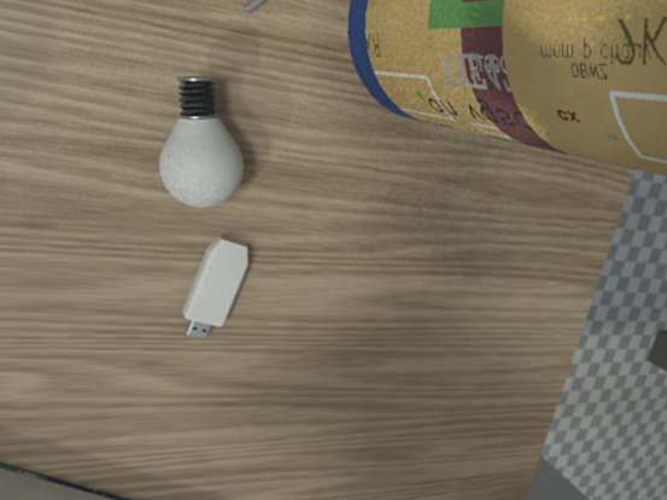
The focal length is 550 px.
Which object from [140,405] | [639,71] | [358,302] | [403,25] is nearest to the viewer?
[639,71]

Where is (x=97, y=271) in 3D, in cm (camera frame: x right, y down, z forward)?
(-8.0, 0.7, 18.7)

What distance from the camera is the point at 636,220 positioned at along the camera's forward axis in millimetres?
1288

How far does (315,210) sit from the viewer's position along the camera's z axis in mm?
211

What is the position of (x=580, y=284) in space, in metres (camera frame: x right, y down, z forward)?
(0.124, 0.017, 0.279)

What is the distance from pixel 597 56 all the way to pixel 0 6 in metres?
0.155

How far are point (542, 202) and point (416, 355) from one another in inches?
3.54

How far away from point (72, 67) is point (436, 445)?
0.228m

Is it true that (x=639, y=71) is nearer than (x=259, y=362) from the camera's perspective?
Yes

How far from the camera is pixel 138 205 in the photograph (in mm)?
185

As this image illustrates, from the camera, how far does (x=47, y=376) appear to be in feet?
0.630

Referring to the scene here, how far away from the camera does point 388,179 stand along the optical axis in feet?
0.716

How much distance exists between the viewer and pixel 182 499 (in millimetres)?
230

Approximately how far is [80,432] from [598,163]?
0.247 metres

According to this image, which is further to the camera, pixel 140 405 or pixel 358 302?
pixel 358 302

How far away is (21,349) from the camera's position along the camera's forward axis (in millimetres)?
186

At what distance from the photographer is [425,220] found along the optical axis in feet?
0.758

